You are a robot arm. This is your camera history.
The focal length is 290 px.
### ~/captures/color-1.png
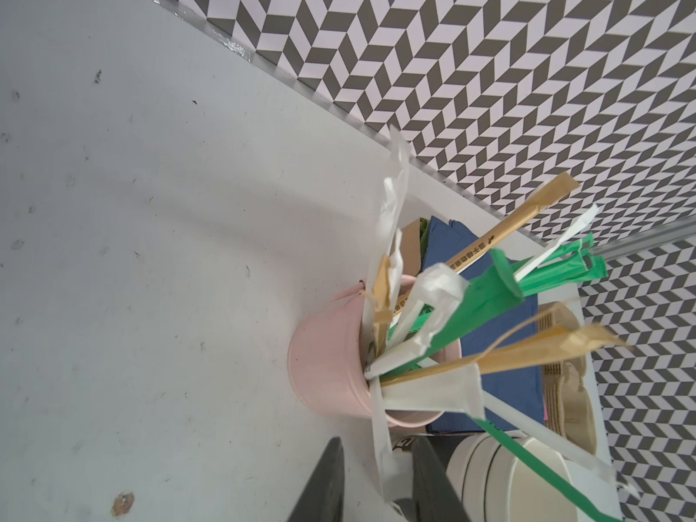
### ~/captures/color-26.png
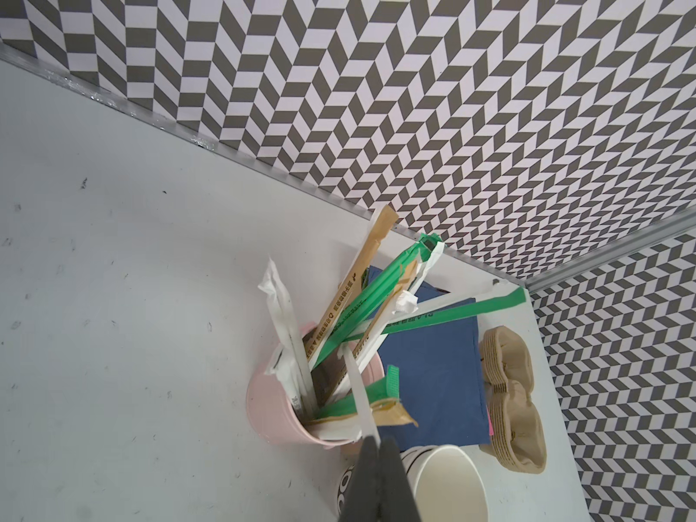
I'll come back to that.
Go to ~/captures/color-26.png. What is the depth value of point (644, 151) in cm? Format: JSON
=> {"estimate_cm": 44.4}
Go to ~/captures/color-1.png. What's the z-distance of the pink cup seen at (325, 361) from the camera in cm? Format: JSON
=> {"estimate_cm": 20.7}
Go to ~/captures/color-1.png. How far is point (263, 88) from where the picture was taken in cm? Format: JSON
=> {"estimate_cm": 36.2}
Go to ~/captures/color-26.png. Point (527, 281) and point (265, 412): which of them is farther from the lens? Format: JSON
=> {"estimate": "point (527, 281)"}
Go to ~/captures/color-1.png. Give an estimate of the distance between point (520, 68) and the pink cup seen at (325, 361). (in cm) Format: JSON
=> {"estimate_cm": 38.0}
